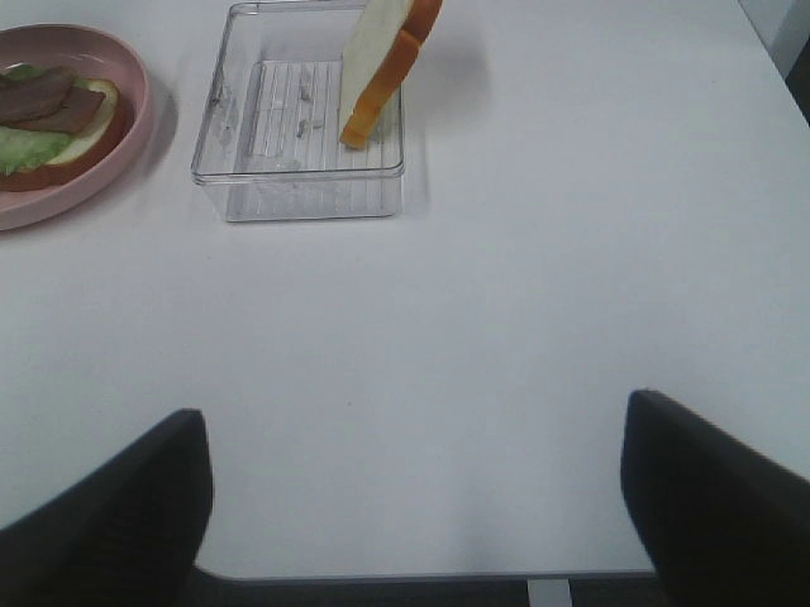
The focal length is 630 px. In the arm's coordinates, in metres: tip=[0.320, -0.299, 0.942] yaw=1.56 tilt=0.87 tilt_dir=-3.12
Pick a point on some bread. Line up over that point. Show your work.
Bread: pixel (96, 139)
Where the gripper would land: (408, 559)
Gap right in the image ≈ -0.216 m
Gap up in the image ≈ 0.272 m
Image right, in the arm's axes = (cos(yaw), sin(yaw)) = (cos(1.56), sin(1.56)) = (0.011, 1.000)
Image up, in the arm's axes = (-sin(yaw), cos(yaw)) = (-1.000, 0.011)
Move = gap right × image right + gap up × image up = -0.216 × (0.011, 1.000) + 0.272 × (-1.000, 0.011) = (-0.274, -0.213) m
Target = tip + move = (0.320, -0.299) + (-0.274, -0.213) = (0.046, -0.512) m
Length of the move = √((-0.274)² + (-0.213)²) = 0.347 m
Lined up before moving (within 0.02 m)? 0.347 ≥ 0.02, so no
